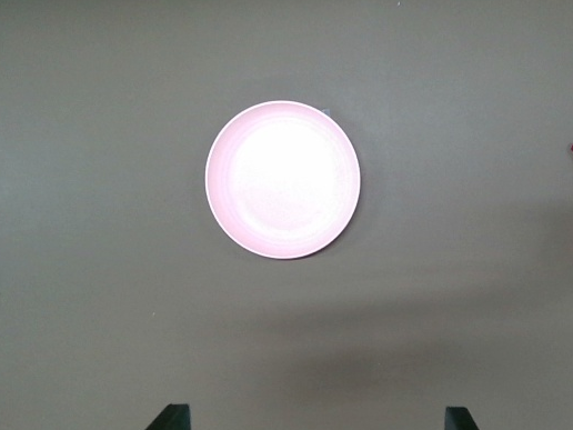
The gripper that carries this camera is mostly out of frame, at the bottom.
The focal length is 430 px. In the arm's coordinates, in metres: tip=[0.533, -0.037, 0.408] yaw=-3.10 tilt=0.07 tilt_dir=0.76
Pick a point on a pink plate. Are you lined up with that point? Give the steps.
Pink plate: pixel (282, 172)
Going straight down, the gripper lands at: (355, 257)
Gap right in the image ~ -0.091 m
Gap up in the image ~ 0.114 m
Image right, in the arm's axes = (cos(yaw), sin(yaw)) = (cos(-3.10), sin(-3.10)) = (-0.999, -0.042)
Image up, in the arm's axes = (-sin(yaw), cos(yaw)) = (0.042, -0.999)
Move = gap right * image right + gap up * image up = -0.091 * (-0.999, -0.042) + 0.114 * (0.042, -0.999) = (0.096, -0.110) m
Target = tip + move = (0.533, -0.037) + (0.096, -0.110) = (0.629, -0.147) m
Distance to move = sqrt(0.096**2 + (-0.110)**2) = 0.146 m
Lined up (within 0.02 m)? 0.146 >= 0.02, so no
